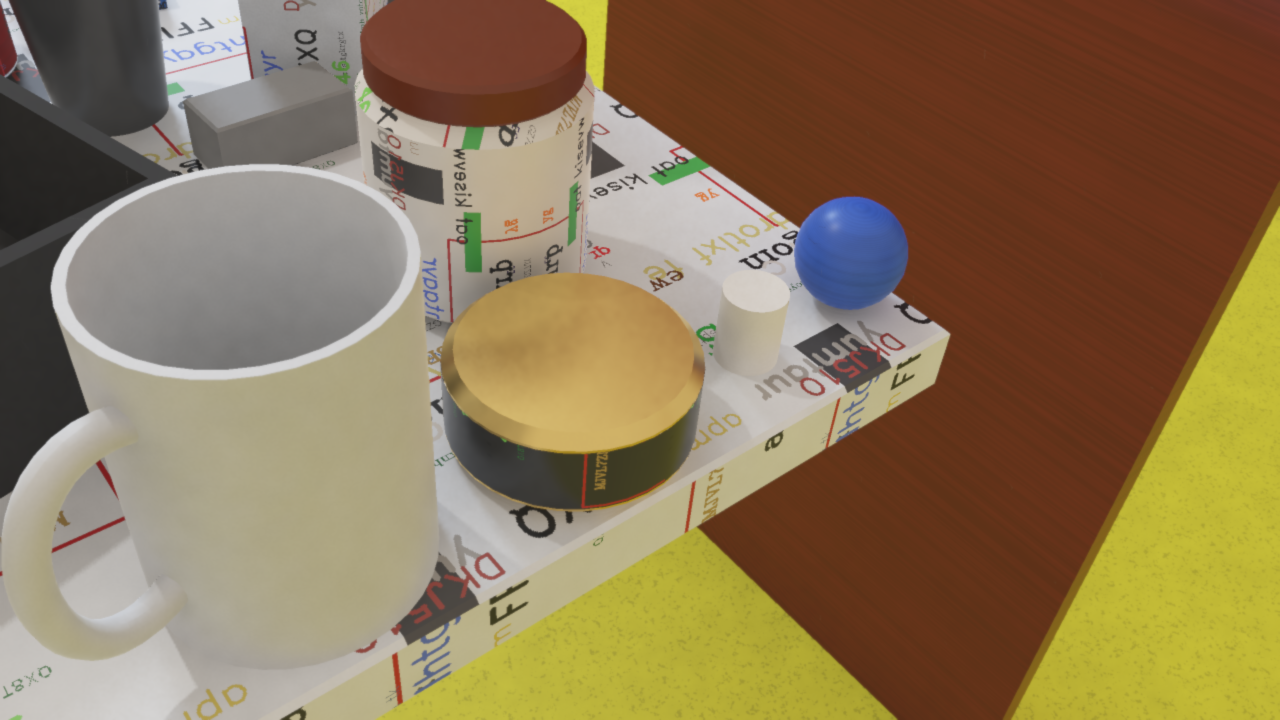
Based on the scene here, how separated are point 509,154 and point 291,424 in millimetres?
147

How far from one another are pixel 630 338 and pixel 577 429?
0.04 m

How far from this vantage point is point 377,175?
39.9cm

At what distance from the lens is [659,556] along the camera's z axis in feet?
3.73

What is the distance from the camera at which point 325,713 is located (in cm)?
32.4

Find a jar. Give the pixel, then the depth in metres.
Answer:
(479, 139), 0.376 metres

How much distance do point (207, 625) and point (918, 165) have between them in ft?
1.88

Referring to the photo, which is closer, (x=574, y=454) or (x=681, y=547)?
(x=574, y=454)

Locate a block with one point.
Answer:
[272,119]

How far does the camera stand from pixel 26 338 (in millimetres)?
339

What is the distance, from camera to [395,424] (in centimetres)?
28.9

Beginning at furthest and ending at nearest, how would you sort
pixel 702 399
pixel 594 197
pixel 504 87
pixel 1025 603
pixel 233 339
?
pixel 1025 603 > pixel 594 197 > pixel 702 399 > pixel 504 87 > pixel 233 339

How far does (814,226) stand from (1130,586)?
2.861 feet

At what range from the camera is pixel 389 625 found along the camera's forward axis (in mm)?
331

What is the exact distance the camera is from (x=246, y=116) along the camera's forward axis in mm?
476

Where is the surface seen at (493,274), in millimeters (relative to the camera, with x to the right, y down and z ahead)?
(-51, -30, 410)

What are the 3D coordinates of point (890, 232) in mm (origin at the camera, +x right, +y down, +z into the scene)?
(92, -47, 430)

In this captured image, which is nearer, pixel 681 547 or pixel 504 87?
pixel 504 87

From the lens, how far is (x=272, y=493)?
0.27 meters
